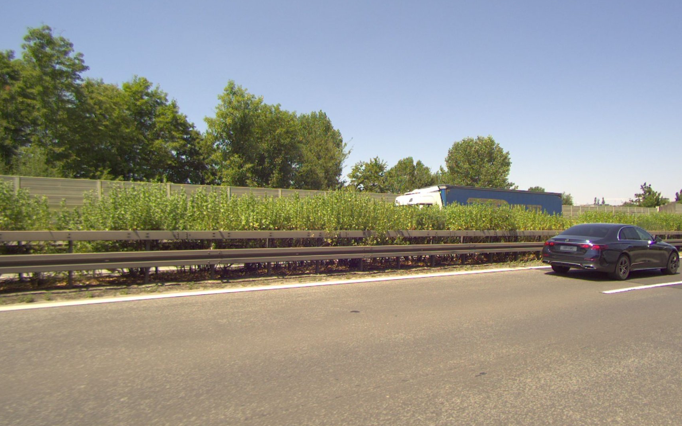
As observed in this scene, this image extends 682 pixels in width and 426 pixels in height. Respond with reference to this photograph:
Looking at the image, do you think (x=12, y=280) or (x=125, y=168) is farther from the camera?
(x=125, y=168)

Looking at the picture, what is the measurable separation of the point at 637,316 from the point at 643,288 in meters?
3.23

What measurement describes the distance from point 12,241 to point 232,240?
455 cm

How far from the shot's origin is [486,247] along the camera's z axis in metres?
13.0

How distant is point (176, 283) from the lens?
26.6 ft

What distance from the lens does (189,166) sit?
37.2 meters

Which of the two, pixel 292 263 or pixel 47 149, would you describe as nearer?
pixel 292 263

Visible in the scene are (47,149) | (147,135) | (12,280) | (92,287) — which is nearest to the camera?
(92,287)

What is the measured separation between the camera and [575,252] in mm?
9307

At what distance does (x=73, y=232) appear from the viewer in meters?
7.62

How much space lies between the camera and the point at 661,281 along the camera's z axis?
947 cm

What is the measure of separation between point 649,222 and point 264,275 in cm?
2024

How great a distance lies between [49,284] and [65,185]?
20494 millimetres

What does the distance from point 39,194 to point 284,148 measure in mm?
28337

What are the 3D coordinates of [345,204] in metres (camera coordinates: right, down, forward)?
(0.13, -0.22, 10.91)

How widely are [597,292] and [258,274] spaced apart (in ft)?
24.1

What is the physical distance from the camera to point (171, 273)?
30.3ft

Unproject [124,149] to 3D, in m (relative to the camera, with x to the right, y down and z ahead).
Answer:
(-18.03, -5.05, 33.16)

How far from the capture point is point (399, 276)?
972 cm

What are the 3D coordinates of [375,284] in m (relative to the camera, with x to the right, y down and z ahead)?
(0.78, 1.53, 8.62)

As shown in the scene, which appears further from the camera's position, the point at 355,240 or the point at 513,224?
the point at 513,224

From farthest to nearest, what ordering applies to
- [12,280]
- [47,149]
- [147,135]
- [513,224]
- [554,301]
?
[147,135]
[47,149]
[513,224]
[12,280]
[554,301]

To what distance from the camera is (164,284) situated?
813cm
